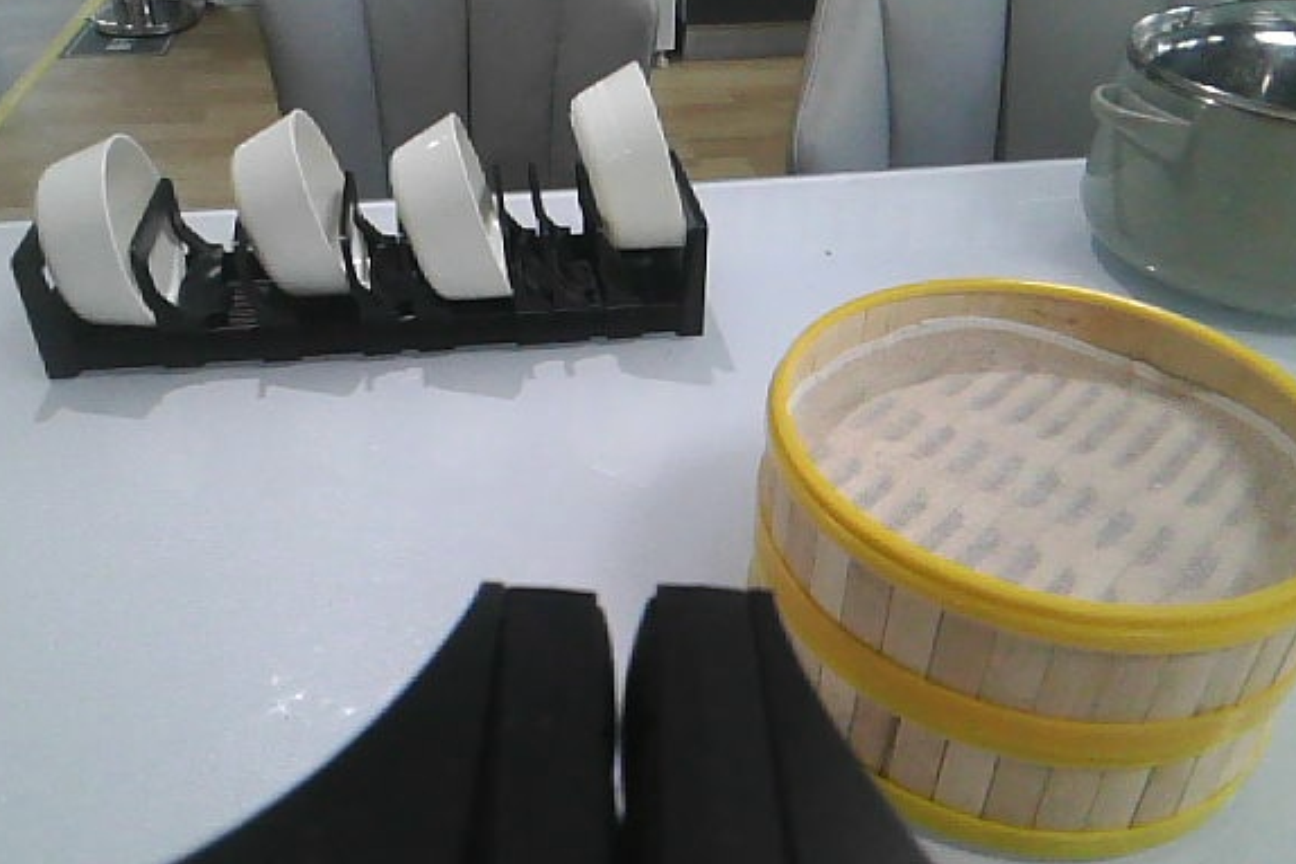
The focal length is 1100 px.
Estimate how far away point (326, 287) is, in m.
0.68
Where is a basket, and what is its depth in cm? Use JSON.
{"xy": [1051, 553], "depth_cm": 41.7}
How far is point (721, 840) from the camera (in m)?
0.08
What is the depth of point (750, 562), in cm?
49.5
